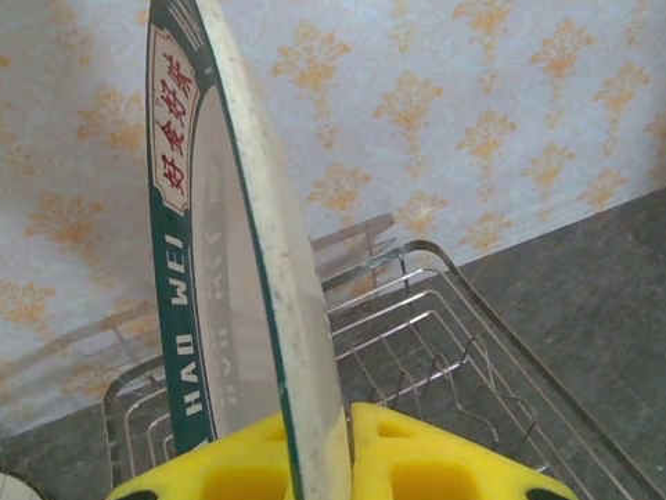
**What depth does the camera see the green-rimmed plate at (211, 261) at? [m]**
about 0.185 m

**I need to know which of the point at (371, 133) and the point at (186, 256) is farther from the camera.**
the point at (371, 133)

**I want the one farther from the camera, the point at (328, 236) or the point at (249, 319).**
the point at (328, 236)

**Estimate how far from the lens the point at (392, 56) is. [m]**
about 0.405 m

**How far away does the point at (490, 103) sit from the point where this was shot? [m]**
about 0.463 m

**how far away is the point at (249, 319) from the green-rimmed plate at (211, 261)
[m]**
about 0.026 m

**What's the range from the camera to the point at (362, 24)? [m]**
about 0.380 m

